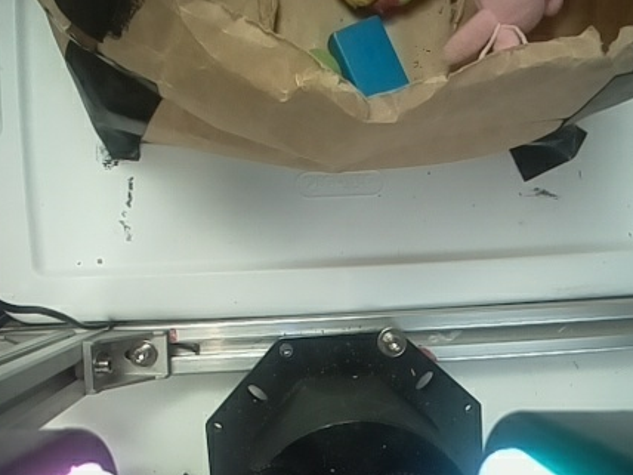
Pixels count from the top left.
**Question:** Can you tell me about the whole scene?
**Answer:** The camera looks down on a white surface with an open brown paper container held by black tape at the top. Metal rails with a corner bracket run across the lower part, where a black plate is attached. Two dark rounded shapes with purple and teal glows sit in the bottom corners.

**Question:** How far does the aluminium rail at (x=235, y=345) lie from the point of view of this shot, in centimetres?
**Answer:** It's roughly 30.1 cm from the lens.

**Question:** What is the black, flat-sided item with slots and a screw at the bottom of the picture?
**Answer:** It looks like a black mounting plate fixed to the metal rail.

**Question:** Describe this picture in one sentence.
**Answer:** A torn brown paper bag holding a few colourful items is taped to a white surface, with a metal rail and a black mounting plate in front of it.

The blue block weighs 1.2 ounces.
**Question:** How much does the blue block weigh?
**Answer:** The blue block weighs 1.2 ounces.

